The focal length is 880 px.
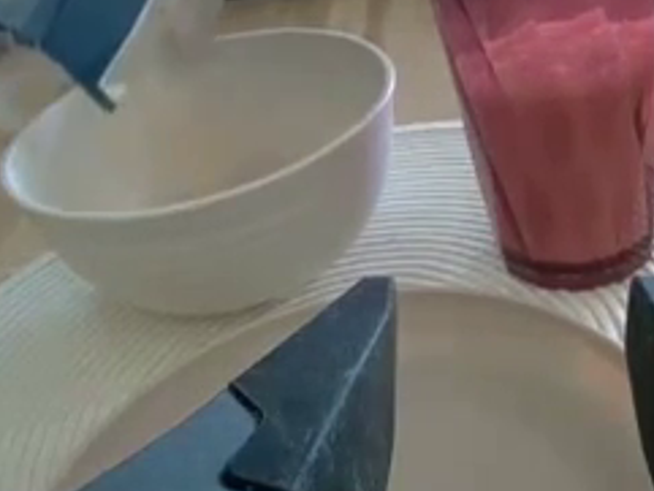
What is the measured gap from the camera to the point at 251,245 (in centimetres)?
30.1

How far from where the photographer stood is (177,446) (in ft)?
0.225

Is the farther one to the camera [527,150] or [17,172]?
[17,172]

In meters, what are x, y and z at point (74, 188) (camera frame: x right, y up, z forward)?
(-0.100, 0.024, 0.376)

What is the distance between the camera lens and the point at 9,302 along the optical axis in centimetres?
40.0

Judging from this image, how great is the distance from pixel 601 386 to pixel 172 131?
0.229 m

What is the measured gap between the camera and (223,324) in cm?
34.9

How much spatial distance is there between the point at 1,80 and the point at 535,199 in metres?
0.477

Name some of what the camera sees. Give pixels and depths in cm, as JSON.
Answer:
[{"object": "pink translucent cup", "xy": [549, 28], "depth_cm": 25.4}]

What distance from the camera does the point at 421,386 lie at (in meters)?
0.292

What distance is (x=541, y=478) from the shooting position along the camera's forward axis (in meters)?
0.251

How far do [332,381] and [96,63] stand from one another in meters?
0.235

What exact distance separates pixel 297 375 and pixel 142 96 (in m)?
0.342

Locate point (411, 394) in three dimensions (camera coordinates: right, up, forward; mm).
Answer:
(28, -48, 291)

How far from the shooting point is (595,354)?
283 mm

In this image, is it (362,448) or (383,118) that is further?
(383,118)

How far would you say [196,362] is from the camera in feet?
1.102

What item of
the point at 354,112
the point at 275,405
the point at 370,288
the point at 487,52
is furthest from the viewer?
the point at 354,112
